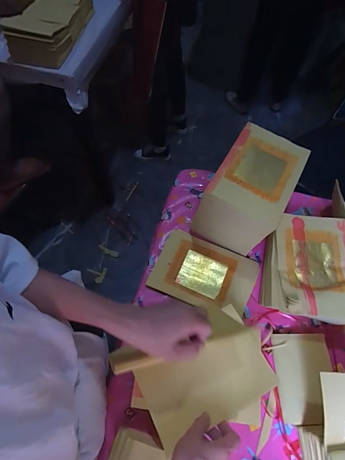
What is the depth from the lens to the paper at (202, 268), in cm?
65.1
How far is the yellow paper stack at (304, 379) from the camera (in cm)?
55.0
